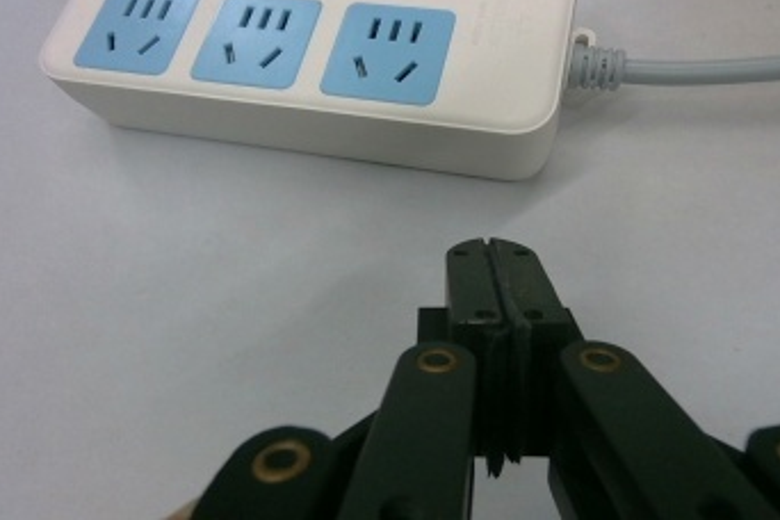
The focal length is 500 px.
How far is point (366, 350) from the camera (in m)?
0.145
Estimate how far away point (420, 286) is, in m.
0.150
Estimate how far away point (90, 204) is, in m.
0.171
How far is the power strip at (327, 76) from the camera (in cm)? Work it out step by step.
Actual span ≈ 15.8 cm
Edge pixels: (51, 76), (564, 76)
Apparent span = 564 − 51 = 513 px
Distance from the camera = focal length × actual span / apparent span = 500 × 15.8 / 513 = 15.4 cm
